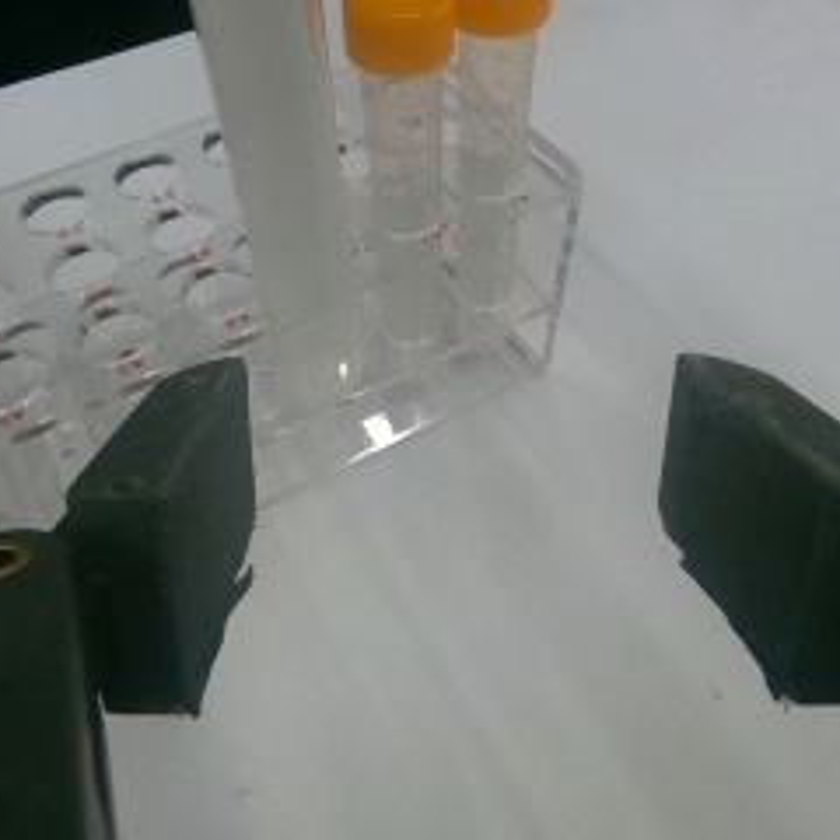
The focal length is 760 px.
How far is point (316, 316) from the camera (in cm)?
17.5
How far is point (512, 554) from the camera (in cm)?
20.3
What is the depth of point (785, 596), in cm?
7.9
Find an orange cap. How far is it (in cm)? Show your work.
Pixel: (383, 43)
Edge pixels: (348, 38), (453, 38)
Size in the image = 453 − 348 = 105 px
Actual size ≈ 1.9 cm
Distance = focal length × actual size ÷ size in the image = 760 × 1.9 ÷ 105 = 13.8 cm
